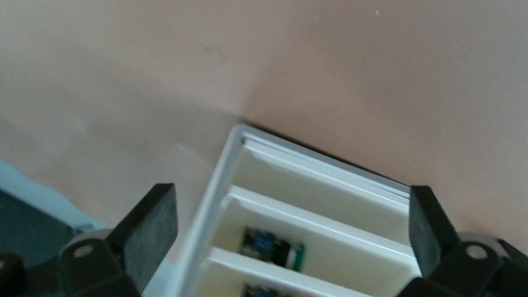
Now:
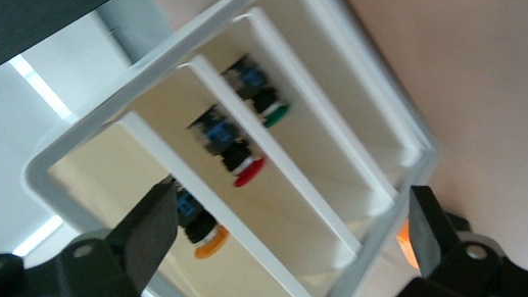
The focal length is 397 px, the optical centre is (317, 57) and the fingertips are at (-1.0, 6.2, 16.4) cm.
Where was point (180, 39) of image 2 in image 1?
[190, 245]
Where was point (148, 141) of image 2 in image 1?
out of view
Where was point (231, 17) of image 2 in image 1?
[219, 204]
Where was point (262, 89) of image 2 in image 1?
[275, 246]
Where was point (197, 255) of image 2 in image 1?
out of view
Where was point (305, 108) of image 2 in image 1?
[316, 237]
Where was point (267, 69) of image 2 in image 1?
[268, 229]
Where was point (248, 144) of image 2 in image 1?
[292, 295]
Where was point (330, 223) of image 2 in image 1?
out of view
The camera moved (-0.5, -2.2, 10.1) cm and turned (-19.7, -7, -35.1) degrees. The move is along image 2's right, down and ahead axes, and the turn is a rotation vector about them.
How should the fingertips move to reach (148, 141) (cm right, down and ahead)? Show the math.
Match in image 1: out of view, so can't triangulate
Depth by eye: about 28.5 cm
Right of the camera = (x - centre x) * depth / focal length = (148 - 317) * 28.5 / 397 = -12.1 cm
Down from the camera = (y - centre y) * depth / focal length = (141 - 57) * 28.5 / 397 = 6.0 cm
From the fingertips = (right, down, depth) - fingertips = (-12.1, 6.0, 28.5) - (-1.0, 6.2, 16.4) = (-11.1, -0.2, 12.1) cm
Is that point where the fingertips would close? no
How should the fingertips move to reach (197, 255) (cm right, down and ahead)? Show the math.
Match in image 1: out of view, so can't triangulate
Depth by eye: about 35.1 cm
Right of the camera: about -10.7 cm
Down from the camera: about 17.7 cm
From the fingertips = (right, down, depth) - fingertips = (-10.7, 17.7, 35.1) - (-1.0, 6.2, 16.4) = (-9.7, 11.5, 18.7) cm
Is that point where the fingertips would close? no
